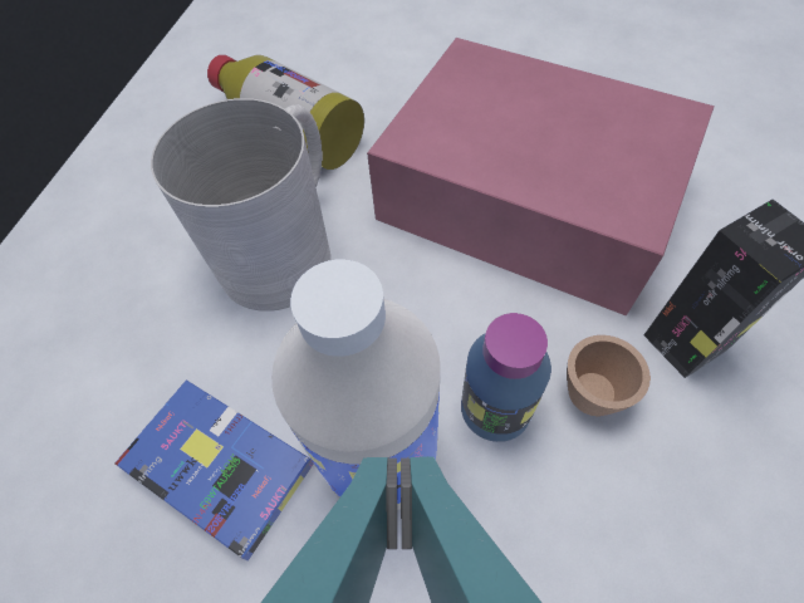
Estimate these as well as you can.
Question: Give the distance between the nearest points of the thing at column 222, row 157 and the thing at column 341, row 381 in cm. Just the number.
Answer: 9

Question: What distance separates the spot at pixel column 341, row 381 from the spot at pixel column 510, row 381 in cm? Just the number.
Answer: 11

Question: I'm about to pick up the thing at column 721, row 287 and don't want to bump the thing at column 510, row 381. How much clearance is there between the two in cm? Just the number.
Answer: 9

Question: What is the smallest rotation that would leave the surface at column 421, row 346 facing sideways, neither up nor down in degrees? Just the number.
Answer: 31

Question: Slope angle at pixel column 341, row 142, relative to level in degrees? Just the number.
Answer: 90

